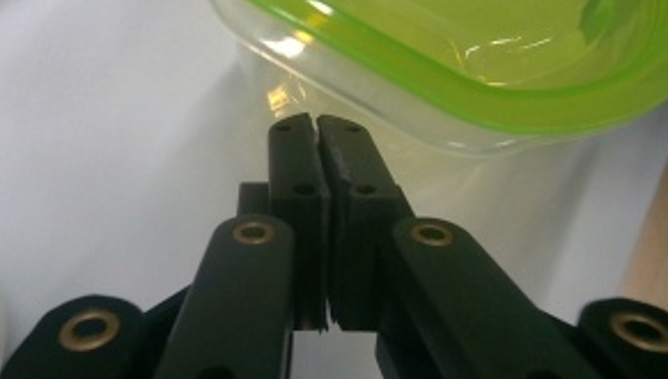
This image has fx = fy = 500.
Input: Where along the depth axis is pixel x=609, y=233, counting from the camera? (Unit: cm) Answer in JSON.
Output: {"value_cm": 15.6}
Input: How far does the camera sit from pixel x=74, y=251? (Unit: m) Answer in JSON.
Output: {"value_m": 0.117}
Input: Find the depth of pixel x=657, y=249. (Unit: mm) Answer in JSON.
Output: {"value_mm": 158}
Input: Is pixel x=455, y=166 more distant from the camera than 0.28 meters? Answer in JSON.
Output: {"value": false}
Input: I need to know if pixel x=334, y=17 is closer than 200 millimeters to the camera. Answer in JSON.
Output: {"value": true}
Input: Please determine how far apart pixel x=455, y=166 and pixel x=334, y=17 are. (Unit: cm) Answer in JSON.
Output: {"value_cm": 6.5}
